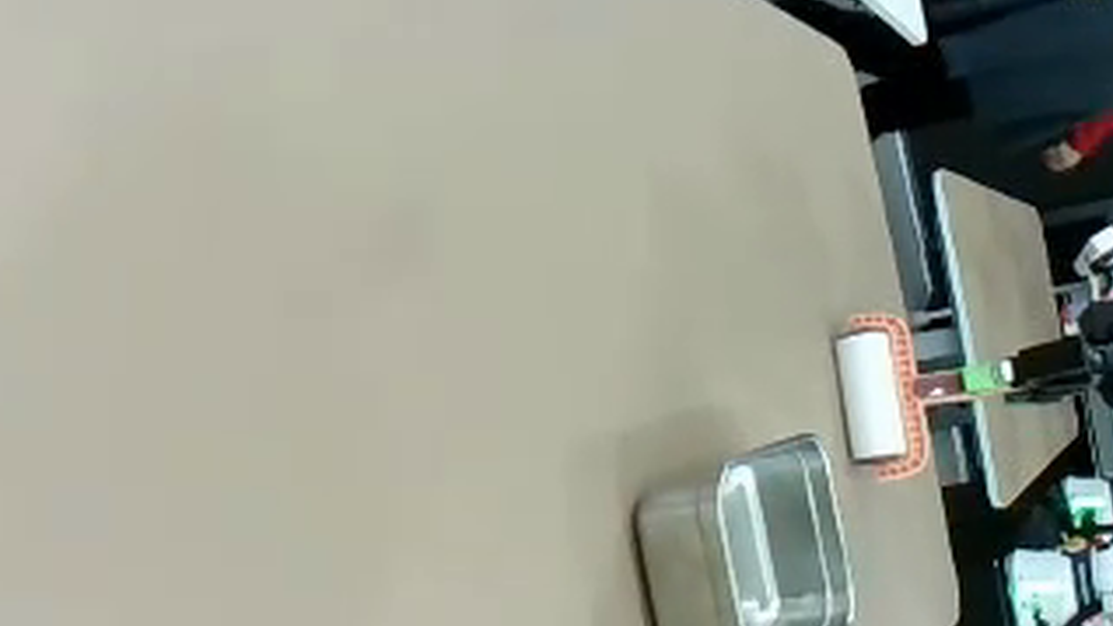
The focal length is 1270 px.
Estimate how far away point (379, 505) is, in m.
0.474
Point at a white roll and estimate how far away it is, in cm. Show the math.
Location: (859, 354)
Opposite edges: (862, 332), (882, 460)
Size in pixels = sqrt((882 - 862)^2 + (460 - 332)^2) = 130 px
Actual size: about 10.5 cm
Distance = focal length * actual size / size in pixels = 1270 * 10.5 / 130 = 102.6 cm
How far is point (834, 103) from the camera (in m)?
1.176
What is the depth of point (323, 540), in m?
0.439
